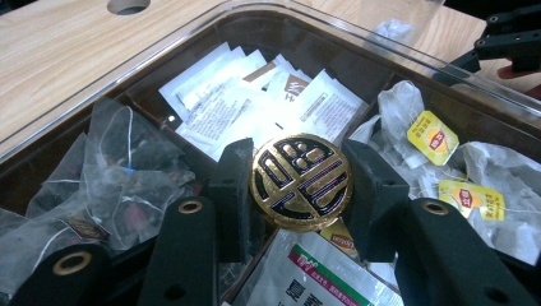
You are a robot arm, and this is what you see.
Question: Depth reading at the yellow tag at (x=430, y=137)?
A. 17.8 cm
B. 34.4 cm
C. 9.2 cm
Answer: A

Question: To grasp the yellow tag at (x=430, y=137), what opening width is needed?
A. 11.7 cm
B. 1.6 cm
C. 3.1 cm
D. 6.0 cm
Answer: C

